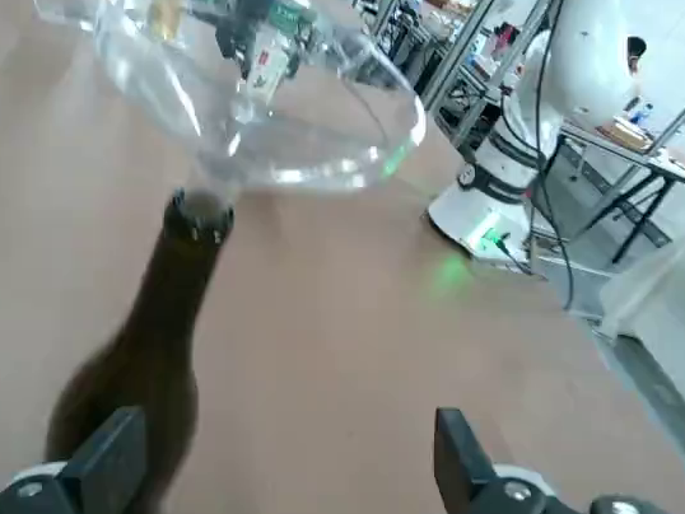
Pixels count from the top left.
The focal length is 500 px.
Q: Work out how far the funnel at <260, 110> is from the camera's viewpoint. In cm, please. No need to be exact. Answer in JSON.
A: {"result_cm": 19}
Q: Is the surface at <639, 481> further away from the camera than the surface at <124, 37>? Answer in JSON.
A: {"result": true}
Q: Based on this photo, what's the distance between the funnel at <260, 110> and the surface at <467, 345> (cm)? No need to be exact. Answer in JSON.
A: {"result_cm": 61}
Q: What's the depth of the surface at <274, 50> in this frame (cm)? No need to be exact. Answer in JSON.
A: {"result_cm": 23}
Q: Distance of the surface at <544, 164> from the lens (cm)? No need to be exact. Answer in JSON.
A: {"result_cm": 89}
